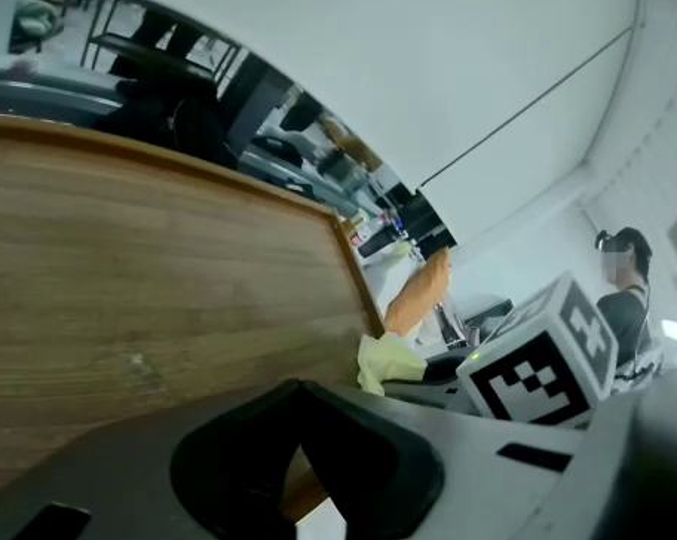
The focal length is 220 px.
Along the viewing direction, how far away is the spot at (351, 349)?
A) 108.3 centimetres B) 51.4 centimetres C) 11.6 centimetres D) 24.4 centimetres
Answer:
D) 24.4 centimetres
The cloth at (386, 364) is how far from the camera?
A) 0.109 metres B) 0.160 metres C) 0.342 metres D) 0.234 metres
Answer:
D) 0.234 metres
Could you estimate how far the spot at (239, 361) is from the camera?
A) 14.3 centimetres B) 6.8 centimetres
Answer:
A) 14.3 centimetres
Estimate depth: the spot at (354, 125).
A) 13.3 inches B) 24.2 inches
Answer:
B) 24.2 inches
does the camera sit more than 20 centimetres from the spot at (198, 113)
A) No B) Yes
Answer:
B) Yes
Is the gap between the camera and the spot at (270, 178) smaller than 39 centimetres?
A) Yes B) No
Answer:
B) No
